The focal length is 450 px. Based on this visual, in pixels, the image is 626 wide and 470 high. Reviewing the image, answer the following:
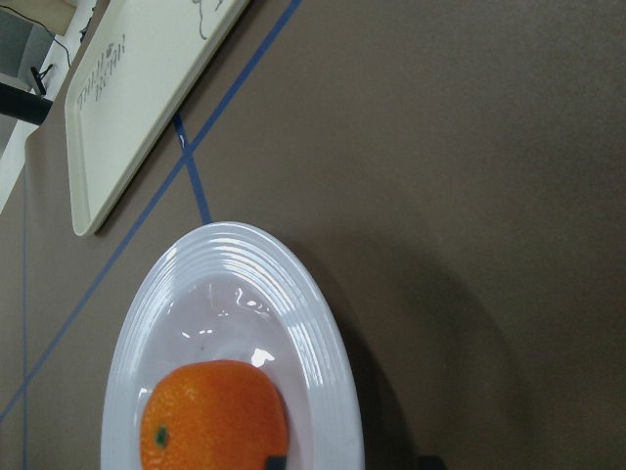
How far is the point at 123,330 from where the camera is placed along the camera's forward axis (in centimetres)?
30.6

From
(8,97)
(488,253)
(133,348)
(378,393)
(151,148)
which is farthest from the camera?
(8,97)

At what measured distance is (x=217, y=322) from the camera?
26.3 cm

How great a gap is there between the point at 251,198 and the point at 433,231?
0.137m

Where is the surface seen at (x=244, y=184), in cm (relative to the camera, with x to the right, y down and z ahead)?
(-4.7, -3.3, 30.5)

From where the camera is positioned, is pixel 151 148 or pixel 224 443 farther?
pixel 151 148

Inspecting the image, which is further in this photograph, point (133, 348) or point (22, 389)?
point (22, 389)

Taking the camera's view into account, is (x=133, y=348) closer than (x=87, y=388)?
Yes

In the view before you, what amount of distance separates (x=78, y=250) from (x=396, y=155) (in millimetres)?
418

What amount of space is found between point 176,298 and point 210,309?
2.9cm

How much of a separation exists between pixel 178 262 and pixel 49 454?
0.334 m

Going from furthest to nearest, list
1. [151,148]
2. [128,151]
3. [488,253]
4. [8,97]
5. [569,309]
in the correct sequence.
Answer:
[8,97], [128,151], [151,148], [488,253], [569,309]

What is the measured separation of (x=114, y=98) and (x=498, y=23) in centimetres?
43.6

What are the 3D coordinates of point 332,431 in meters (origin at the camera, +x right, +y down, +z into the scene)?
(0.007, 0.074, 0.170)

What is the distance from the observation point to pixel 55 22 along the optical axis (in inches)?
46.45

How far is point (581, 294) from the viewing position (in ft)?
0.506

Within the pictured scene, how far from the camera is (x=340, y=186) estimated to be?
242 mm

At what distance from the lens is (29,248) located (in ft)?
2.112

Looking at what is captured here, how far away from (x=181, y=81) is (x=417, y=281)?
0.268m

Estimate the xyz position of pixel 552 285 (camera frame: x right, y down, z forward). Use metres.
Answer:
(0.085, 0.018, 0.161)

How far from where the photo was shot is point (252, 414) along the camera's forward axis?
8.13 inches

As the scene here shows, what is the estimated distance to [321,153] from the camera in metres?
0.257

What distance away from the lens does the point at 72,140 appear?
56.5 centimetres
